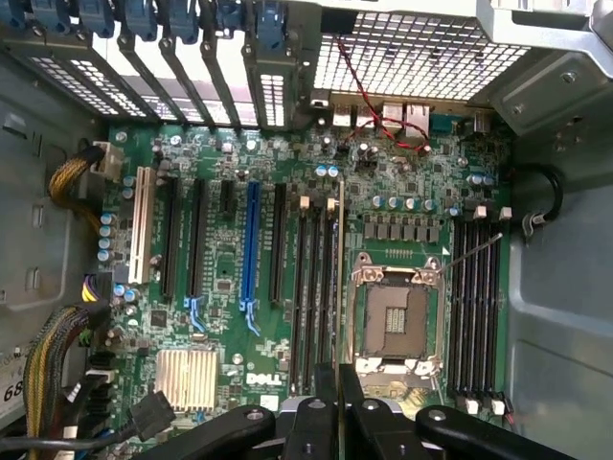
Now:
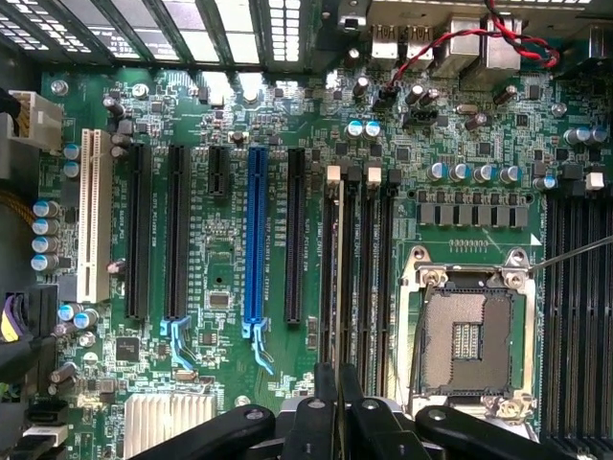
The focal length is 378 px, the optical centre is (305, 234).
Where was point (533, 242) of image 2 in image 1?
[444, 253]
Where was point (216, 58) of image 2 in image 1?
[228, 121]
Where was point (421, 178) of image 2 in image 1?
[367, 206]
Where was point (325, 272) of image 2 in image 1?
[298, 269]
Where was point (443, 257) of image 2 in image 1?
[381, 260]
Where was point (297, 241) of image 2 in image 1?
[279, 247]
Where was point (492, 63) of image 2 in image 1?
[410, 133]
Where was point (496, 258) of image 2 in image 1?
[418, 263]
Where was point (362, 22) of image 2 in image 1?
[325, 104]
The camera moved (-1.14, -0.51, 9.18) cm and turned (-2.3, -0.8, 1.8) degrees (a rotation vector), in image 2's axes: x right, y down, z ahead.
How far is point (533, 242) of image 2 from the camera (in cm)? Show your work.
Match in image 1: (444, 253)
Lens distortion: small
With the camera's turn undone = (444, 253) rotated by (2.3, 0.8, -1.8) degrees = (450, 233)
Shift in x = 450 − 533 = -83 px
Pixels from centre = 450 − 305 = 145 px
Depth = (focal length × move right − pixels from centre × move ahead) / shift = (378 × (-1.14) − 145 × 9.18) / (-83) = (-430.92 − 1331.1) / (-83) = -1762.02 / (-83) = 21.2 cm
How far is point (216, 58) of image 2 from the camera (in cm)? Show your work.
Match in image 1: (228, 121)
Lens distortion: small
With the camera's turn undone = (228, 121) rotated by (2.3, 0.8, -1.8) degrees = (229, 107)
Shift in y = 107 − 58 = 49 px
Pixels from centre = 107 − 234 = -127 px
Depth = (focal length × move down − pixels from centre × move ahead) / shift = (378 × (-0.51) − (-127) × 9.18) / 49 = (-192.78 − (-1165.86)) / 49 = 973.08 / 49 = 19.9 cm
